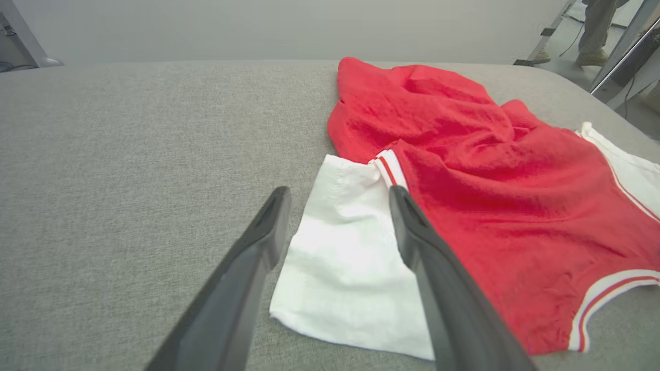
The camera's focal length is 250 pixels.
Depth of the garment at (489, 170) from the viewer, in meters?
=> 0.220 m
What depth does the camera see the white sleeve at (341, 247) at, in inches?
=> 6.8 in
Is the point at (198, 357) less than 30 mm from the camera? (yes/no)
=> no
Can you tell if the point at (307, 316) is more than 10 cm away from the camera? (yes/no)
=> yes
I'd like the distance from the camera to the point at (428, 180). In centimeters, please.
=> 19.5 cm
